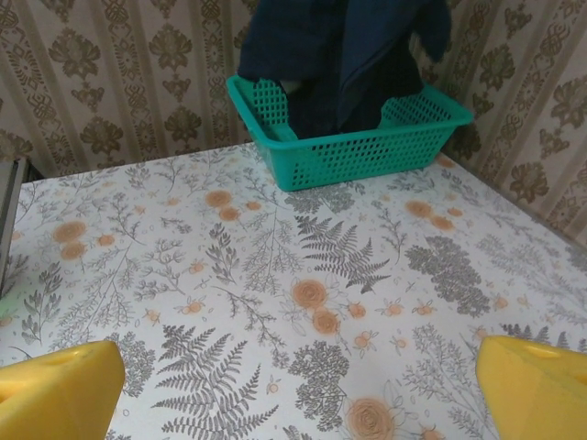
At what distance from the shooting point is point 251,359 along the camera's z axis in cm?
35.3

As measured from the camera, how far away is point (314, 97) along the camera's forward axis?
48.4 cm

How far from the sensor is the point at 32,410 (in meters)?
0.064

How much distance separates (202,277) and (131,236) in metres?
0.123

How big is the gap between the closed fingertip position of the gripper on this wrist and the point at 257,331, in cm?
29.8

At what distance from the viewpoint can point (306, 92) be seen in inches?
19.04

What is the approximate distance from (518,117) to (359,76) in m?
0.360

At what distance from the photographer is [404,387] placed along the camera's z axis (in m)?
0.340

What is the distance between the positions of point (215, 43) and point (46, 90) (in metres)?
0.277

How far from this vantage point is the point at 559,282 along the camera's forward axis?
448 mm

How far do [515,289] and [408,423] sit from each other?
0.754 feet

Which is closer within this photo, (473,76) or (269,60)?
(269,60)

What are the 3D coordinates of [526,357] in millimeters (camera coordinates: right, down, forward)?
(50, 30, 76)

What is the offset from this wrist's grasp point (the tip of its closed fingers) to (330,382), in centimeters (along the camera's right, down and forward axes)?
(3.2, 12.0, 24.6)

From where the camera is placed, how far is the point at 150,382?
331mm

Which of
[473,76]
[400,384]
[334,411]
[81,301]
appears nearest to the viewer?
[334,411]

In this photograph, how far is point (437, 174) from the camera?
2.042 feet

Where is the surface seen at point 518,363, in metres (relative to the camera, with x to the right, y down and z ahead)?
(0.049, 0.032, 0.078)

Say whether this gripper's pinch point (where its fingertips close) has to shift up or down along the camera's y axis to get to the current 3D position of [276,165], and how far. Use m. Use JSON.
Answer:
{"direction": "up", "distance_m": 0.112}

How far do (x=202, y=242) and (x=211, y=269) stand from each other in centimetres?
4.9

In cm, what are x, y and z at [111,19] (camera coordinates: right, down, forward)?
(-27.6, -29.8, 52.8)

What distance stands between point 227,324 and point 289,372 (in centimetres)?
8.5

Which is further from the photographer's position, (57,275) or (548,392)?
(57,275)

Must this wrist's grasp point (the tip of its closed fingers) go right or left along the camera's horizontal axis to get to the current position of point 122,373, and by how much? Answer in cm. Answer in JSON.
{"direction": "left", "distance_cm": 4.8}

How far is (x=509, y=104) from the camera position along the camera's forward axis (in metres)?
0.581

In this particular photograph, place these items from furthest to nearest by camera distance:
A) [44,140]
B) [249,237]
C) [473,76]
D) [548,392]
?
1. [473,76]
2. [44,140]
3. [249,237]
4. [548,392]

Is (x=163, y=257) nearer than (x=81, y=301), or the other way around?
(x=81, y=301)
